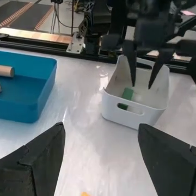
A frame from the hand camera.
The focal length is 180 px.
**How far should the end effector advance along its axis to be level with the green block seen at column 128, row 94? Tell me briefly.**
Around 36.0 cm to go.

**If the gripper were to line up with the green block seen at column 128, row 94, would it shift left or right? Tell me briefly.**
Right!

